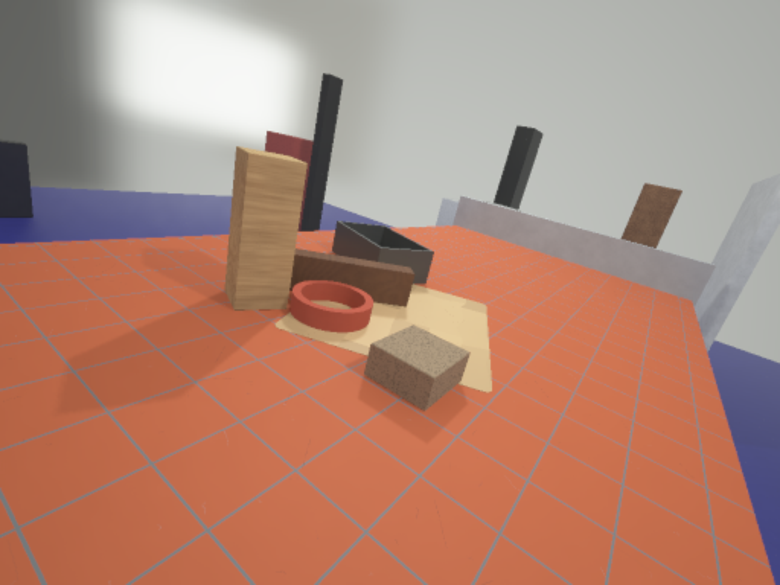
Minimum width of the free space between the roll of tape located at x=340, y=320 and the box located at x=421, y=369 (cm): 6.0
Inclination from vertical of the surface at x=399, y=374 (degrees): 0
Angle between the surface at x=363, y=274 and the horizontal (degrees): 89
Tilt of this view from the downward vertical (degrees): 71
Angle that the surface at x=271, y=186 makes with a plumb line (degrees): 0
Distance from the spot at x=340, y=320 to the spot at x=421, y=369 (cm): 13.0
